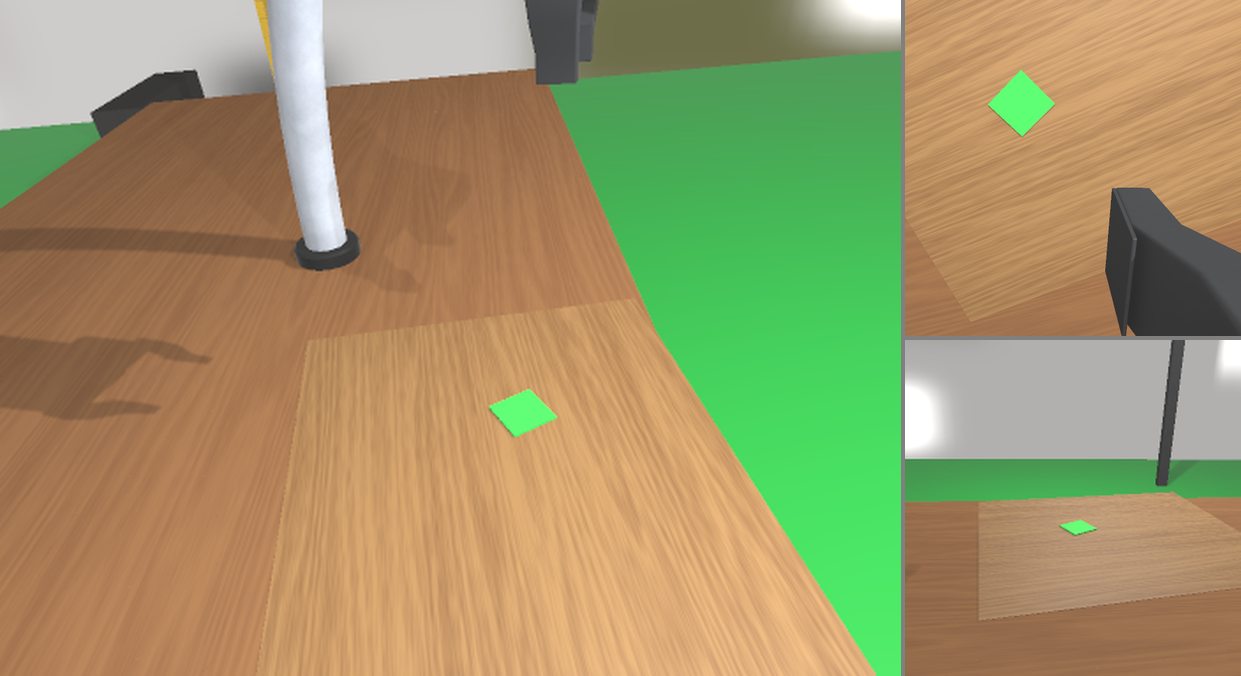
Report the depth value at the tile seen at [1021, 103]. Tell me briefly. 38 cm or so.
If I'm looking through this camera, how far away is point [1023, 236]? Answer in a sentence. I'd estimate 44 cm.
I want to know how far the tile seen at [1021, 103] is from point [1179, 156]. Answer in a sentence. That's roughly 17 cm.
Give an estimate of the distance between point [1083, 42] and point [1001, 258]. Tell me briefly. Straight line: 24 cm.
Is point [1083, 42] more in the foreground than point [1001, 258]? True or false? True.
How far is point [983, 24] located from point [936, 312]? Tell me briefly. Approximately 32 cm.
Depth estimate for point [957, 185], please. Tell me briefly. Looks like 41 cm.
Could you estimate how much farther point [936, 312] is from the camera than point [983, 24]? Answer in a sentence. Depth difference is 10 cm.
